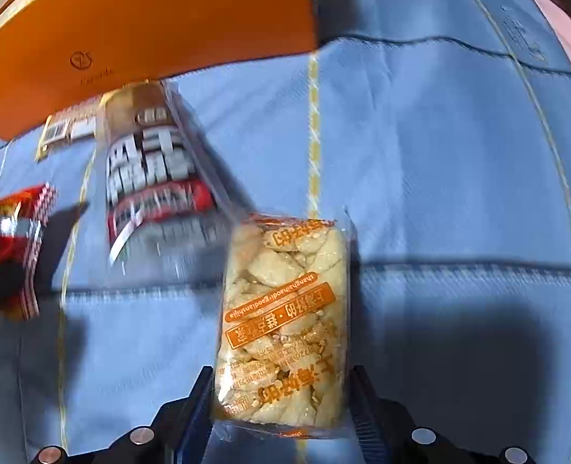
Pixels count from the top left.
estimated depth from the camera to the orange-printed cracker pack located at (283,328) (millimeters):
105
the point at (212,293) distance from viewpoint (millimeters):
154
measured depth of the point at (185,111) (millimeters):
196
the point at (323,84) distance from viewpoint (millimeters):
187
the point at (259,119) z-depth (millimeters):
185
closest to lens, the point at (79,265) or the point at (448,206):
point at (448,206)
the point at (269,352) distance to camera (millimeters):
102
